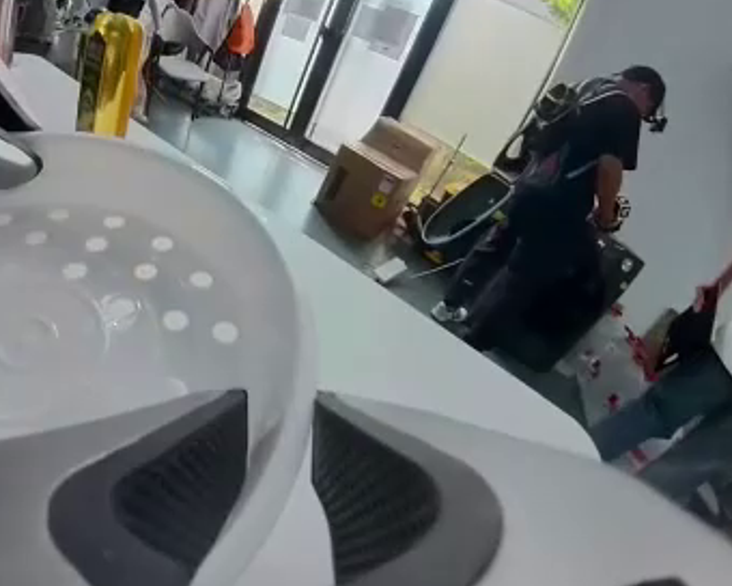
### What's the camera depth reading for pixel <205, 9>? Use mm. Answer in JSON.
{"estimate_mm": 2035}

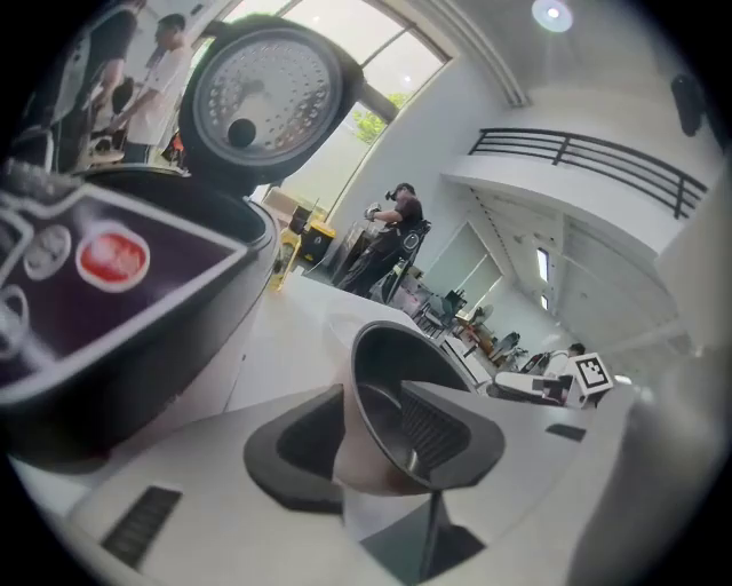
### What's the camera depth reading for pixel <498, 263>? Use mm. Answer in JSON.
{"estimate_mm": 4300}

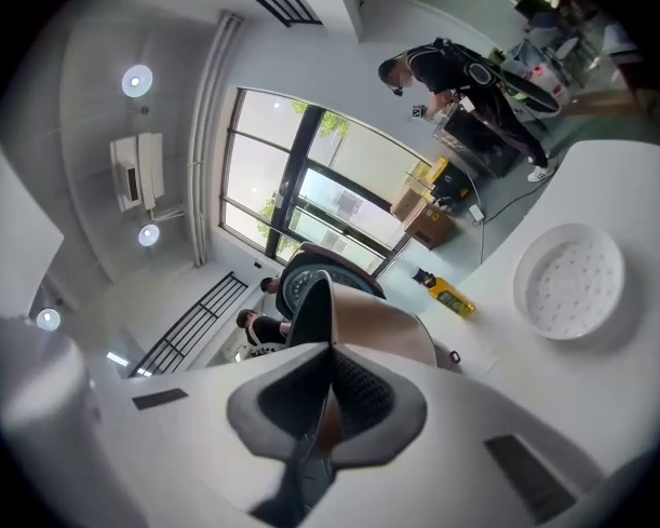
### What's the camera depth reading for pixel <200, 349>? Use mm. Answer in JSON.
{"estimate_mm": 2772}

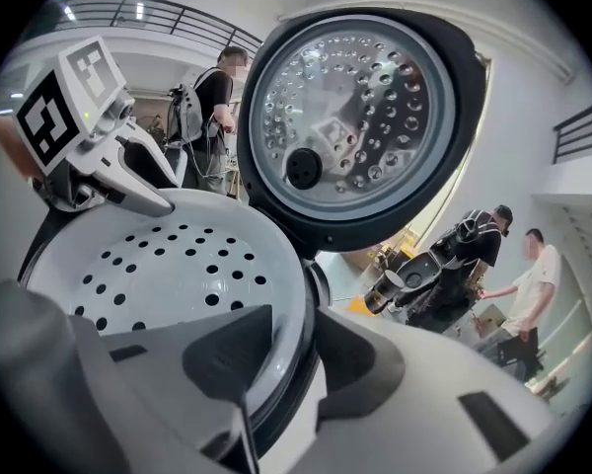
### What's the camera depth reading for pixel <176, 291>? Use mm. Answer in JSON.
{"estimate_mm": 111}

